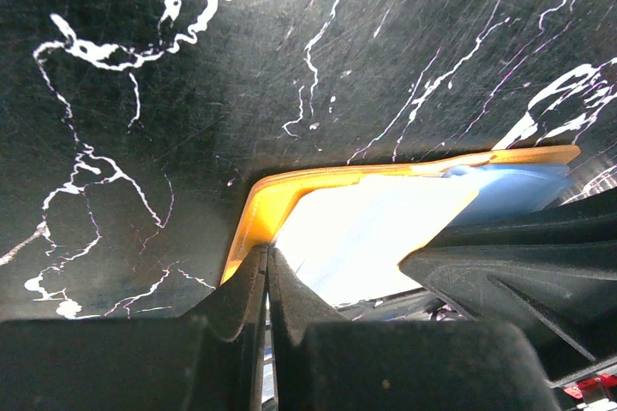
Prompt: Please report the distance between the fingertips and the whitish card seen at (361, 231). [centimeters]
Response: Estimated at 4.0 centimetres.

